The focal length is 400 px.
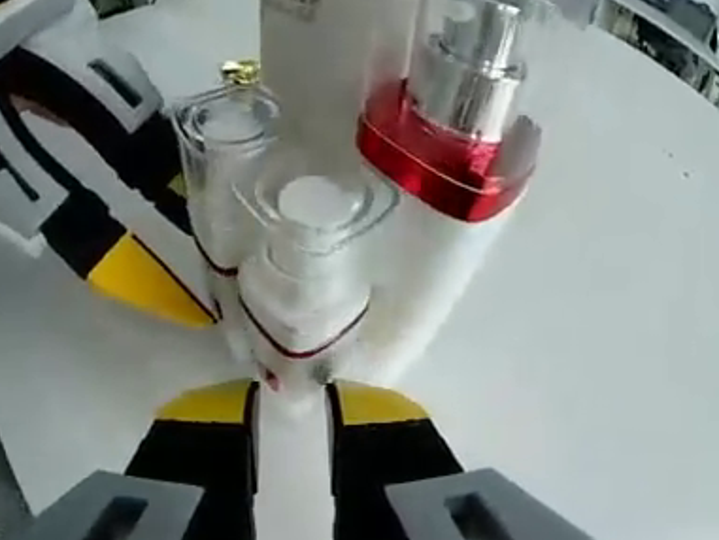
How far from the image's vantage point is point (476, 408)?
0.179m

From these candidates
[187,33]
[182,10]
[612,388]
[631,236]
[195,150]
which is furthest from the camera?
[182,10]

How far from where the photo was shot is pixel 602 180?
0.307m

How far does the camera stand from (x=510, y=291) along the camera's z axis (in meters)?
0.222

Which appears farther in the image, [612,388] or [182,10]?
[182,10]

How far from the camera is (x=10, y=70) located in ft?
0.293

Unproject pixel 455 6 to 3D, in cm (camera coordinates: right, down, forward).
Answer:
(2.0, -4.7, 6.1)

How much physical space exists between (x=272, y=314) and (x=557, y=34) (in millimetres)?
750

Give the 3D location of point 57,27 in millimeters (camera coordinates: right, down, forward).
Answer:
(-110, -87, 95)

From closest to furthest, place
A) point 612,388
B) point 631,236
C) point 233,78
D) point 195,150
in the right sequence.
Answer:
point 195,150 < point 612,388 < point 631,236 < point 233,78

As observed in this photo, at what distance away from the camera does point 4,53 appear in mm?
81

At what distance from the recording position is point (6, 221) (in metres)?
0.089

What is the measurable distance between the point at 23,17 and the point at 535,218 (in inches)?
11.85

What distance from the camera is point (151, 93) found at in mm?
128

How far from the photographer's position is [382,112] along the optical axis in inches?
3.26

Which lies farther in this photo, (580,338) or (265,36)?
(580,338)

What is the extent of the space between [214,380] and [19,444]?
4.15 inches

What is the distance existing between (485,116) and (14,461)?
0.223 meters

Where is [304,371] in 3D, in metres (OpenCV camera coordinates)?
(-0.015, 0.029, 0.112)

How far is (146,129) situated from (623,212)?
0.345 m

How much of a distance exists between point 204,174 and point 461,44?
6.2cm

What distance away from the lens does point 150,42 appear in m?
0.355
